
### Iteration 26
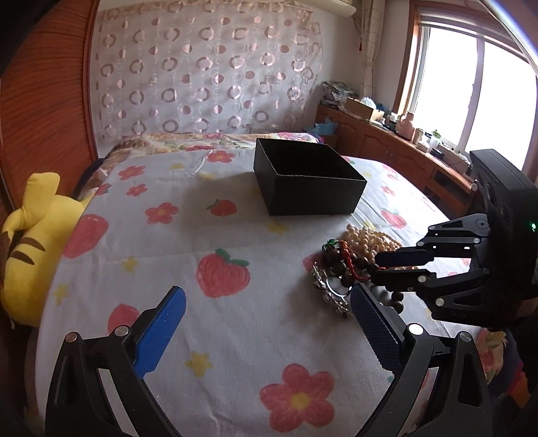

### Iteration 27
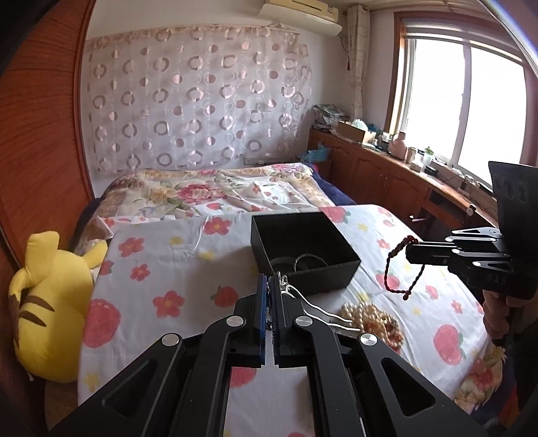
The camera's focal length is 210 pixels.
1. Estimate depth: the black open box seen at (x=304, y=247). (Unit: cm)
35.9
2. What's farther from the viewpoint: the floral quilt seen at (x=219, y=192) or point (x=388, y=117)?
point (x=388, y=117)
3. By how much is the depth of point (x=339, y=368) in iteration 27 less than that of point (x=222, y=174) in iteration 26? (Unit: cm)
26.5
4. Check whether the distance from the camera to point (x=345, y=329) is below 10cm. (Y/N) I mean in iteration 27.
N
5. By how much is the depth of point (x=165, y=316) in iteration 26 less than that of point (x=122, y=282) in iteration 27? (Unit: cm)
16.6
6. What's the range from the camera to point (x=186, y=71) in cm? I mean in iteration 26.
137.5
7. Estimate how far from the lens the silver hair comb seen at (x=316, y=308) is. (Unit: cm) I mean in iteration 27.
25.9
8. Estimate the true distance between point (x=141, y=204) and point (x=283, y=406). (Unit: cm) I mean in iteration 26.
27.2
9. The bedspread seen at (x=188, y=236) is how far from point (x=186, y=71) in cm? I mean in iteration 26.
196.8
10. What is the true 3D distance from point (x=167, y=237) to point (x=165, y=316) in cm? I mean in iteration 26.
13.8
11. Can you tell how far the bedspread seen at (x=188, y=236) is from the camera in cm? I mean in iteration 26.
21.0
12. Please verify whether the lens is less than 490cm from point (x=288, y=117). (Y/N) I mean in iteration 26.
Y
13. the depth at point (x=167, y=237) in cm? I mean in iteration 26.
20.4
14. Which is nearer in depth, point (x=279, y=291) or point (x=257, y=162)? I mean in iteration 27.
point (x=279, y=291)
